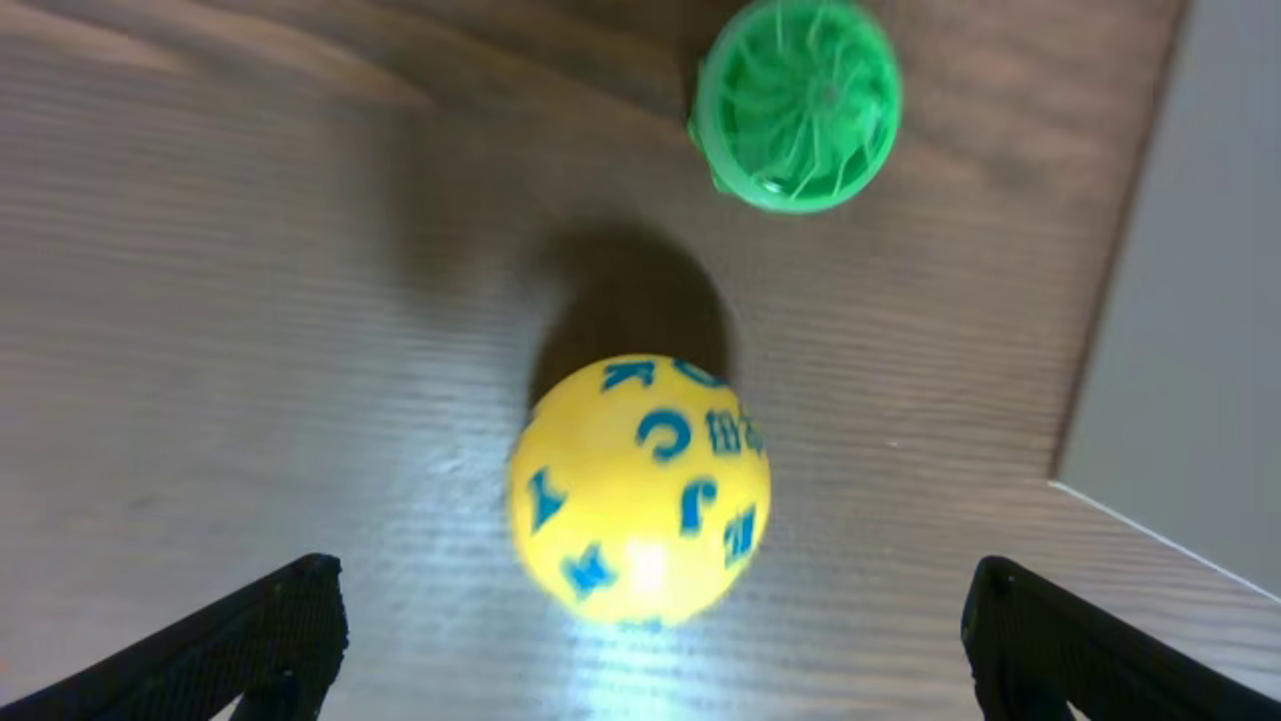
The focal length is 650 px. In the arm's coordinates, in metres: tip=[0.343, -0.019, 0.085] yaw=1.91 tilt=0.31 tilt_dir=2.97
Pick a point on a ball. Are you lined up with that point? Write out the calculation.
Ball: pixel (641, 515)
Spot straight below the gripper: (611, 490)
Error right in the image: about 0.006 m
Error up in the image: about -0.005 m
Image right, in the arm's axes = (cos(yaw), sin(yaw)) = (cos(1.91), sin(1.91)) = (-0.333, 0.943)
Image up, in the arm's axes = (-sin(yaw), cos(yaw)) = (-0.943, -0.333)
Move = error right * image right + error up * image up = 0.006 * (-0.333, 0.943) + (-0.005) * (-0.943, -0.333) = (0.003, 0.007) m
Target = tip + move = (0.343, -0.019) + (0.003, 0.007) = (0.346, -0.012) m
Distance to move = sqrt(0.003^2 + 0.007^2) = 0.008 m
Lined up (within 0.02 m)? 0.008 < 0.02, so yes
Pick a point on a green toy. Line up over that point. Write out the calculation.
Green toy: pixel (795, 101)
Spot straight below the gripper: (611, 490)
Error right in the image: about 0.048 m
Error up in the image: about 0.084 m
Image right, in the arm's axes = (cos(yaw), sin(yaw)) = (cos(1.91), sin(1.91)) = (-0.333, 0.943)
Image up, in the arm's axes = (-sin(yaw), cos(yaw)) = (-0.943, -0.333)
Move = error right * image right + error up * image up = 0.048 * (-0.333, 0.943) + 0.084 * (-0.943, -0.333) = (-0.095, 0.017) m
Target = tip + move = (0.343, -0.019) + (-0.095, 0.017) = (0.248, -0.002) m
Distance to move = sqrt((-0.095)^2 + 0.017^2) = 0.097 m
Lined up before the move (within 0.02 m)? 0.097 >= 0.02, so no
